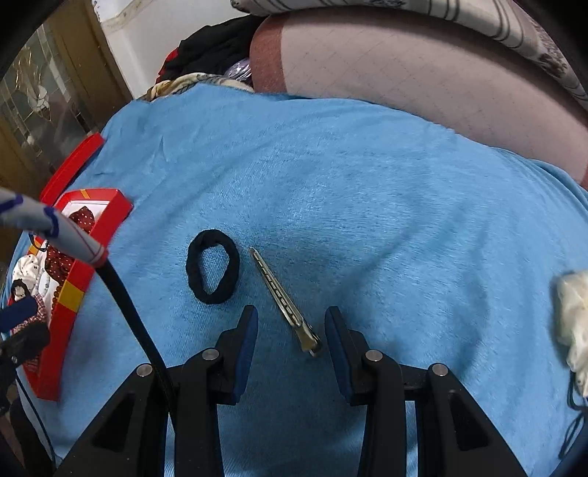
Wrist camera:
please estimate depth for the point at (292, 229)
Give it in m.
~0.159m.
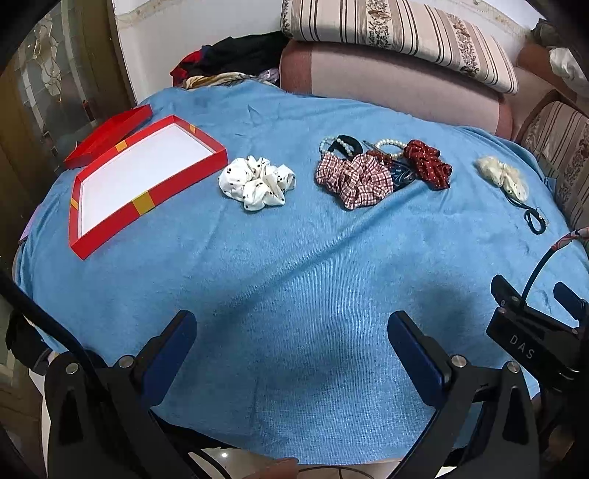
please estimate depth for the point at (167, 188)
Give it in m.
~0.255m.
